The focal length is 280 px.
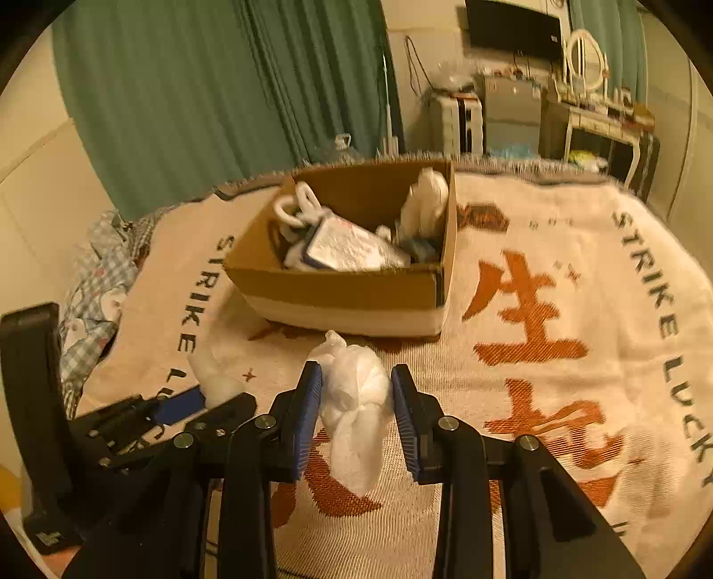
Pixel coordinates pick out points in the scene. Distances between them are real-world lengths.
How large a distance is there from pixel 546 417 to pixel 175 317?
20.65 inches

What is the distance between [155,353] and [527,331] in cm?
52.2

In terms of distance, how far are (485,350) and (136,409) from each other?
1.003 feet

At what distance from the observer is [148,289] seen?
38.7 cm

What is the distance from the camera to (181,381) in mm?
321

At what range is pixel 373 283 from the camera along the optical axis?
211 mm

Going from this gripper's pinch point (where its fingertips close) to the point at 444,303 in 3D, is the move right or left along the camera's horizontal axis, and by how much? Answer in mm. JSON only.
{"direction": "right", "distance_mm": 74}

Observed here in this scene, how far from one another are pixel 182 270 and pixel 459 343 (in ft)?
1.54

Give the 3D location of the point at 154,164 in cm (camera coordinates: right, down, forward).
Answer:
(-83.7, -56.0, 81.4)

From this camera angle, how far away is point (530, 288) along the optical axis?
286 mm

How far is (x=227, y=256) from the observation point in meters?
0.26

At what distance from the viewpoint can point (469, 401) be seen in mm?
228

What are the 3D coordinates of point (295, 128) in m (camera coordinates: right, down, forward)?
(-0.474, -1.343, 1.838)

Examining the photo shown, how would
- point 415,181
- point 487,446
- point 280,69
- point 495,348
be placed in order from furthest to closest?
1. point 280,69
2. point 415,181
3. point 495,348
4. point 487,446

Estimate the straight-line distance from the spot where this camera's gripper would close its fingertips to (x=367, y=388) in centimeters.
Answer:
1.9

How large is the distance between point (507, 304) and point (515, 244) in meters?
0.11

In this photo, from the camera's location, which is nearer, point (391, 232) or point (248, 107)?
point (391, 232)

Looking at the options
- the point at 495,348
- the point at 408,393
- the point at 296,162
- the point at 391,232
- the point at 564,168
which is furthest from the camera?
the point at 296,162

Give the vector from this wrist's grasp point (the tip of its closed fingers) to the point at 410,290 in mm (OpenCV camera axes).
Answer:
(41, -43, 79)

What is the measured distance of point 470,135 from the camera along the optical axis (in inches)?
53.28

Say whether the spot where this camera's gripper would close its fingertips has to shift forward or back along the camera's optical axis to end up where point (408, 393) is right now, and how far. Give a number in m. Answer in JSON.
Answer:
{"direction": "back", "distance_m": 0.030}

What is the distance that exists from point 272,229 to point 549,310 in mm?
354

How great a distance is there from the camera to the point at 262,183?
55.7 cm

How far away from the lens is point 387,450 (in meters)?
0.21

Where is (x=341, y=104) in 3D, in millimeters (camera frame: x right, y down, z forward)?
(-110, -1473, 1704)

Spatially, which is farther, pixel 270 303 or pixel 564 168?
pixel 564 168

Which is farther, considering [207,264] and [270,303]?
[207,264]
